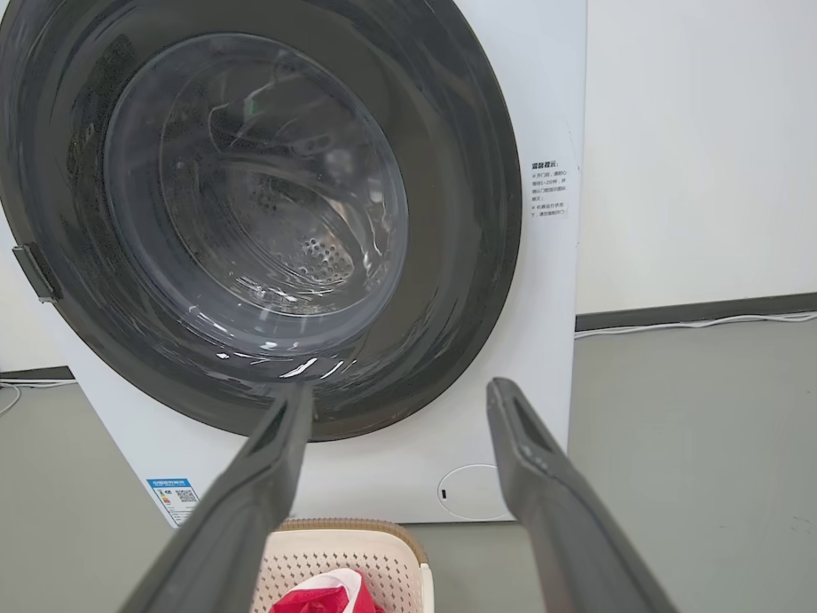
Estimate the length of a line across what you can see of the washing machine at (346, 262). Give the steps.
Actual span ≈ 54.5 cm
Endpoints: (19, 262), (575, 262)
Span in pixels = 575 - 19 = 556 px
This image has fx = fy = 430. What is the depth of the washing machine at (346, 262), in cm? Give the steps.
Depth = focal length · actual span / span in pixels = 430 · 54.5 / 556 = 42.1 cm
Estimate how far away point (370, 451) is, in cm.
54.7
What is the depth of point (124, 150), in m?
0.401
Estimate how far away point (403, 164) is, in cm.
35.7
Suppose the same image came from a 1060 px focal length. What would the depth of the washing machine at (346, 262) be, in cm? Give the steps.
Depth = focal length · actual span / span in pixels = 1060 · 54.5 / 556 = 103.9 cm
